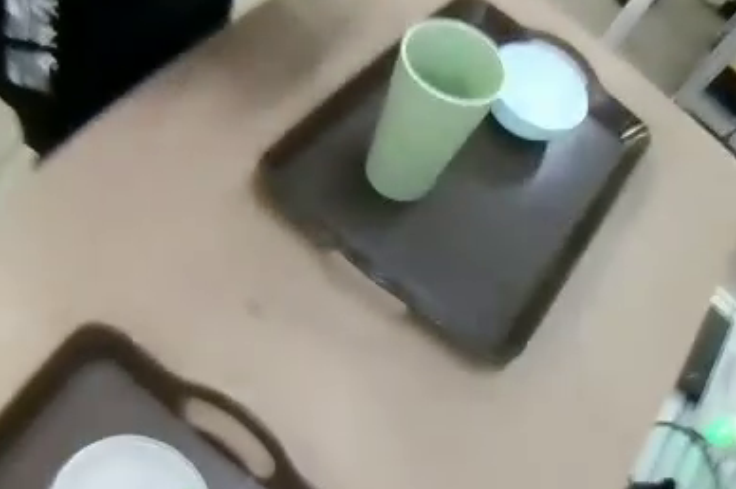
**Question:** How much jaw opening does the pale green tumbler at (431, 91) require? Use centimeters.
**Answer:** 7.5

**Question:** need distance the light blue bowl at (539, 103) to the pale green tumbler at (431, 91)
Use centimeters.
**Answer:** 22.7

